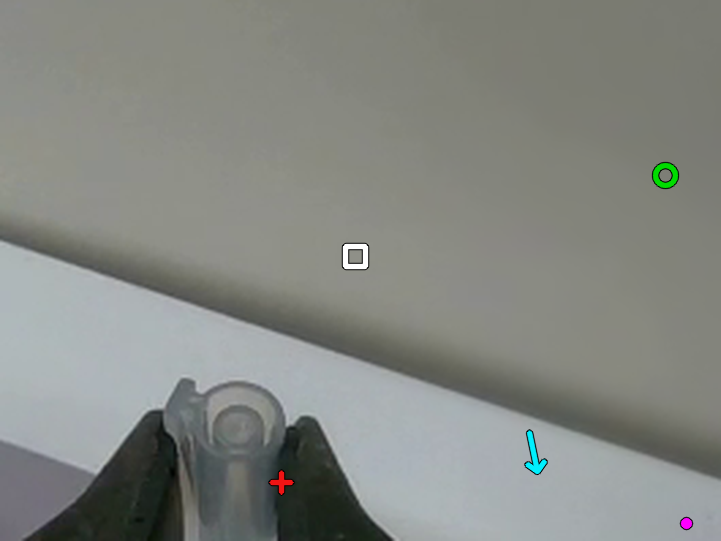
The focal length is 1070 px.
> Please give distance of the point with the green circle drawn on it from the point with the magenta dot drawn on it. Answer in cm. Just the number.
15.1
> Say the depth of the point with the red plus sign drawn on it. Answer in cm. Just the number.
11.7
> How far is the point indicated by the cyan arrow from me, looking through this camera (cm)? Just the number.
43.7
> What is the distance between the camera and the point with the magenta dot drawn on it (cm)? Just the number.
42.2
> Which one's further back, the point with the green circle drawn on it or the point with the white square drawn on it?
point with the white square drawn on it
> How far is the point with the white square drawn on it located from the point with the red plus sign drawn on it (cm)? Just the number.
32.4
